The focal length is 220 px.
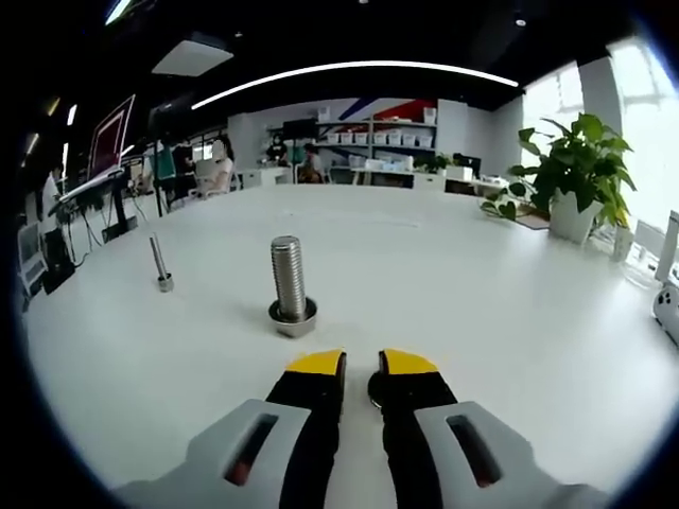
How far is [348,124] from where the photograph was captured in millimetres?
4041

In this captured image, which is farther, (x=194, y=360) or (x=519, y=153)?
(x=519, y=153)

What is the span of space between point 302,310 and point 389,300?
0.080 m

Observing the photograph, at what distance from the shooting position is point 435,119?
144.14 inches

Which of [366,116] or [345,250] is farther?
[366,116]

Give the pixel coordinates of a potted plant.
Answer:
[574,175]

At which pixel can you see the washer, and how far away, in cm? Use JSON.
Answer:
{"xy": [373, 391], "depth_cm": 10.3}

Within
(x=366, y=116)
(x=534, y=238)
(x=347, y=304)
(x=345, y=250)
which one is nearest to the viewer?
(x=347, y=304)

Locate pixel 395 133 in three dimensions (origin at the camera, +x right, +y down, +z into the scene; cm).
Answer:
(85.0, -237.2, 395.9)

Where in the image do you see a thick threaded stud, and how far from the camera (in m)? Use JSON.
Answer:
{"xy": [288, 278], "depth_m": 0.133}

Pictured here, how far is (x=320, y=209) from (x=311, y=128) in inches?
126.81

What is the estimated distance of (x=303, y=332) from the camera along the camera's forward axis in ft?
0.478

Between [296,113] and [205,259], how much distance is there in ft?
16.351

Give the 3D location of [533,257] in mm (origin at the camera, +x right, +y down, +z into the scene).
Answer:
(304, 8, 289)

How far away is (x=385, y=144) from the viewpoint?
4.055 meters

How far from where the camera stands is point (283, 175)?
3.441 metres

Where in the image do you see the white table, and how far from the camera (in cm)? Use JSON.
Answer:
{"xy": [499, 308], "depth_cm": 17.5}

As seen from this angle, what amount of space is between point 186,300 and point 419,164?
3.012 m

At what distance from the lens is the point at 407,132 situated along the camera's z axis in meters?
3.898

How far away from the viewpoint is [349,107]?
12.915 ft

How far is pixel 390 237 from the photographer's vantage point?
0.349 meters
